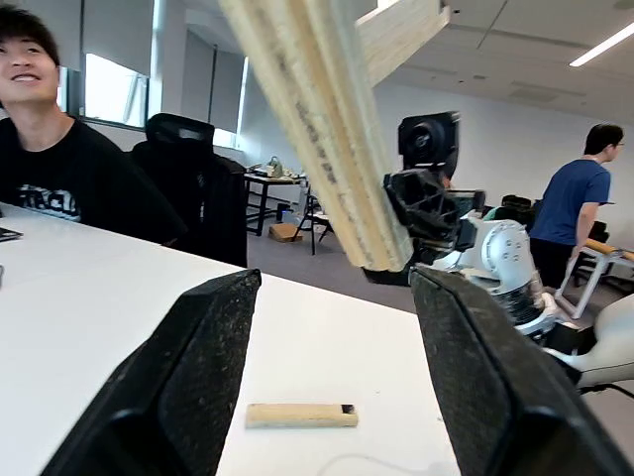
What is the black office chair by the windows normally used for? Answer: Sitting on
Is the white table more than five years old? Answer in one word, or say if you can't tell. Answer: Unknown
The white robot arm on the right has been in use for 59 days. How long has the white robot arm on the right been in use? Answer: It has been in use for 59 days.
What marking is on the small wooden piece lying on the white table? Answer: It has a dark mark near its right end.
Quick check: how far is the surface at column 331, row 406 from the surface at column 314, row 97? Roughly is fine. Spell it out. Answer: thirty-four centimetres
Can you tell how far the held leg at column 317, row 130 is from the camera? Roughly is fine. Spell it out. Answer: fifteen centimetres
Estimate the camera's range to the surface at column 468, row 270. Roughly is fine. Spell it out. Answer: thirty centimetres
